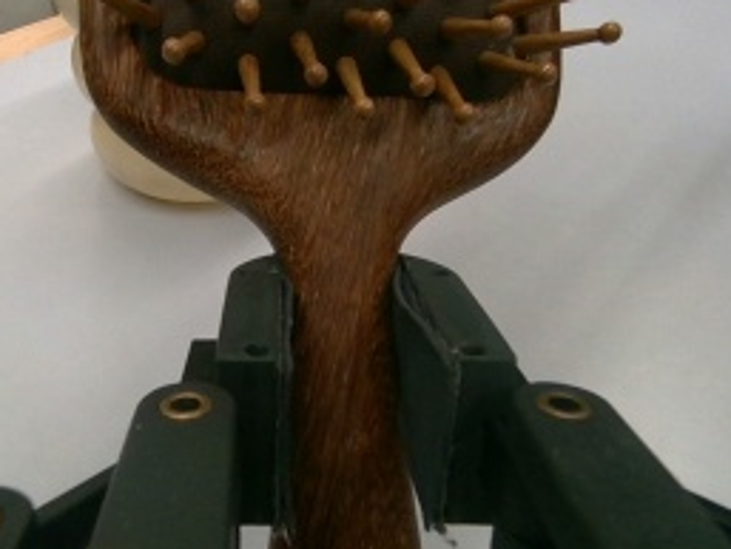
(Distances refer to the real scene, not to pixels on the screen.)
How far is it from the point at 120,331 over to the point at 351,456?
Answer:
14.5 cm
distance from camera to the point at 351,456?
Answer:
8.6 cm
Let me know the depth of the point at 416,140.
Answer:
9.5 cm
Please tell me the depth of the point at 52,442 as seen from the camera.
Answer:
17.2 cm
